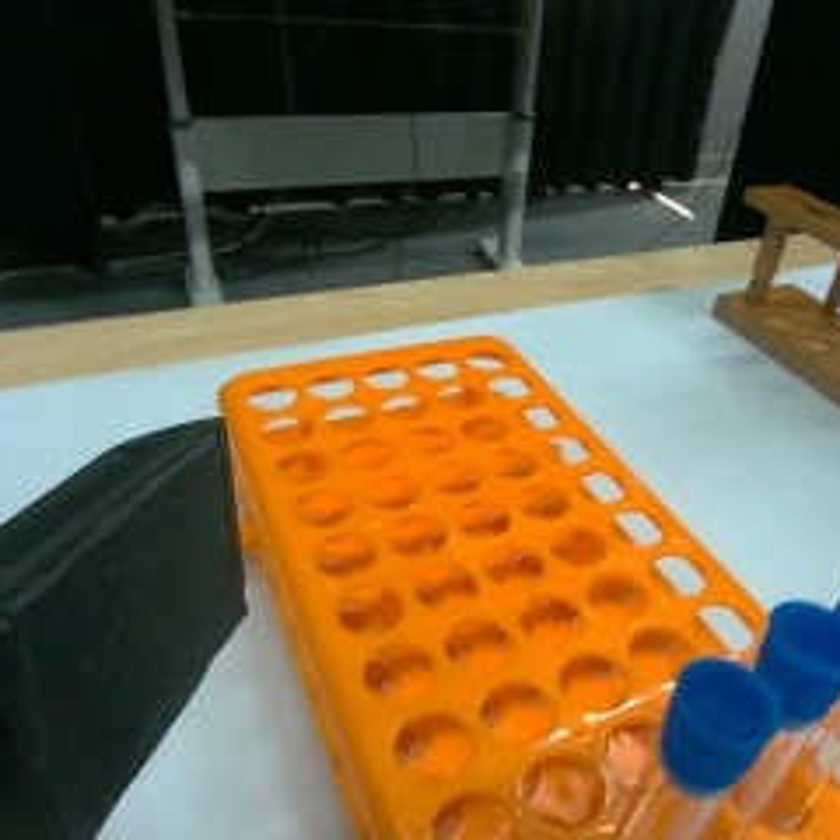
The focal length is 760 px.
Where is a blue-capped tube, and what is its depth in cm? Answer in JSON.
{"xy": [719, 726], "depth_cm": 11.6}
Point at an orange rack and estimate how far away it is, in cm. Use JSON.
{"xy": [502, 596], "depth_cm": 21.7}
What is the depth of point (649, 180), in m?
2.750
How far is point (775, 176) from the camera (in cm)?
149.5
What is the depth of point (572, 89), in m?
2.367
